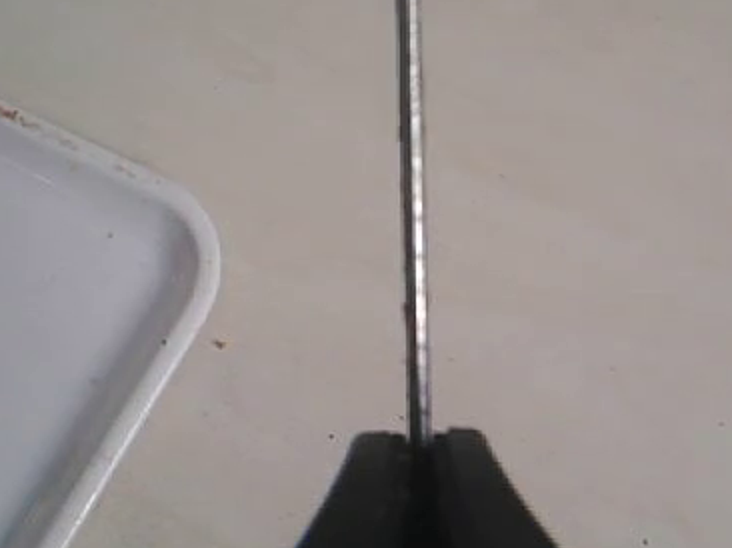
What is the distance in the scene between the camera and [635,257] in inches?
11.52

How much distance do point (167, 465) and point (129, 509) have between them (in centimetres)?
1.5

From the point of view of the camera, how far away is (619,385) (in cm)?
28.0

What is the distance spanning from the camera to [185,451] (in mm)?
281

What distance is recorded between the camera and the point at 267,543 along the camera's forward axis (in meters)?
0.272

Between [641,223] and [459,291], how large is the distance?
6.0cm

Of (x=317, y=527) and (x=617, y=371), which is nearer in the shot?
(x=317, y=527)

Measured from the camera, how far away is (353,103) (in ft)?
1.032

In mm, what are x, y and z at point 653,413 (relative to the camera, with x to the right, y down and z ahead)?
(81, 39, 277)

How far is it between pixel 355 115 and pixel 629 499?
14.2 cm

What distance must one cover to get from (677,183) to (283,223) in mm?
122

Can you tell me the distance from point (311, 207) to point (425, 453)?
0.199 m

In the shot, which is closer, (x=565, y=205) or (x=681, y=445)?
(x=681, y=445)

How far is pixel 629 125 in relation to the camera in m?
0.307

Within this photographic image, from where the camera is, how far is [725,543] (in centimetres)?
26.5

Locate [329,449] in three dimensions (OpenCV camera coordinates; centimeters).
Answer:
(-1.0, 4.9, 27.9)

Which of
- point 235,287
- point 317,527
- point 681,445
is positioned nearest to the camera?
point 317,527

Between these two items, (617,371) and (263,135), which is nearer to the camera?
(617,371)

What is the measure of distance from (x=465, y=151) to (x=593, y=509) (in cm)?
11.3

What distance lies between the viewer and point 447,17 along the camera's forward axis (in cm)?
32.4

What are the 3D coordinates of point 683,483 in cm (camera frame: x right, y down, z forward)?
(8.7, 5.7, 27.1)

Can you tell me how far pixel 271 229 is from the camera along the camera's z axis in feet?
0.990

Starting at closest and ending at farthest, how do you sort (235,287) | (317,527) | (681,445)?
(317,527)
(681,445)
(235,287)
